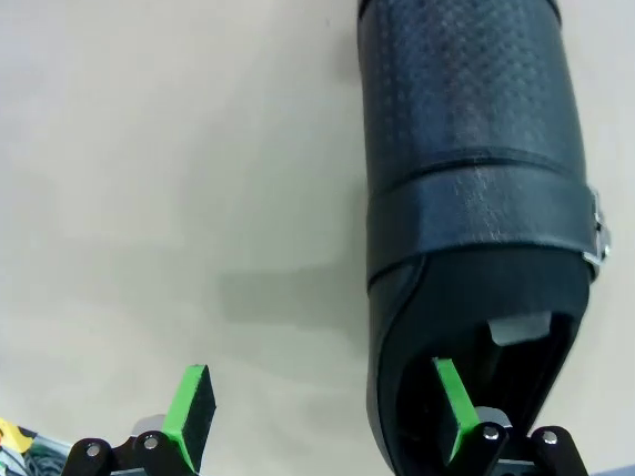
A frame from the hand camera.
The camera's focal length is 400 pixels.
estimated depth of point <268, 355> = 218 millimeters
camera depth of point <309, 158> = 178 millimeters
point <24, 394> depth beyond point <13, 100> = 81 millimeters
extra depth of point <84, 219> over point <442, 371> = 73 millimeters
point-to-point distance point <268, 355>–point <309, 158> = 111 millimeters
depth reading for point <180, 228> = 193 millimeters
